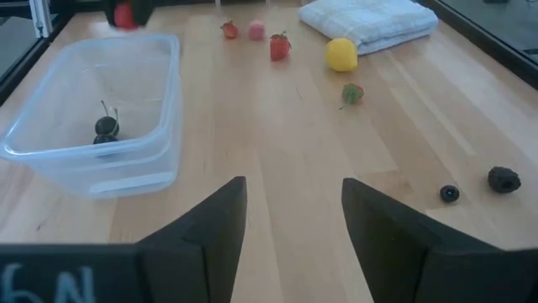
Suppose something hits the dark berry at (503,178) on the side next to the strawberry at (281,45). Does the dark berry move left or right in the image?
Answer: Right.
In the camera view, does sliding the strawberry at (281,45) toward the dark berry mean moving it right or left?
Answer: Right.
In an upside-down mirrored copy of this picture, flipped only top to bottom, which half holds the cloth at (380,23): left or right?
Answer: Right.
